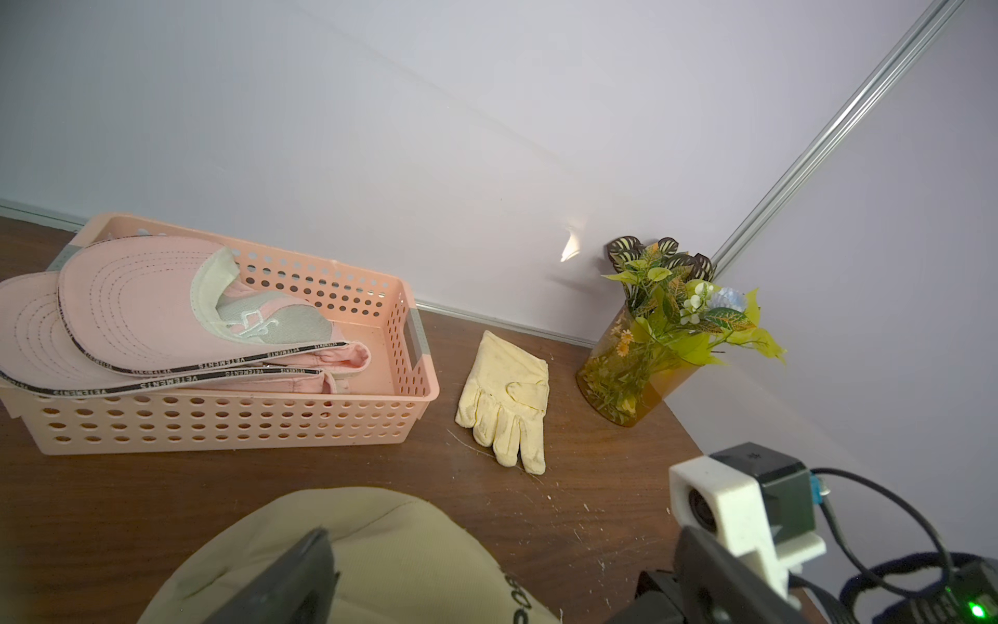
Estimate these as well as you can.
Q1. What's the range from the camera to the pink baseball cap @ (161, 310)? In centimetres, please. Round it. Don't use digits.
A1. twenty-eight centimetres

Q2. Quick check: the cream work glove or the pink basket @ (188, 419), which is closer to the claw?
A2. the pink basket

Q3. Lateral offset, tool tip to the pink baseball cap @ (161, 310)? In centimetres, please. Round it. Don't use digits.
A3. twenty-seven centimetres left

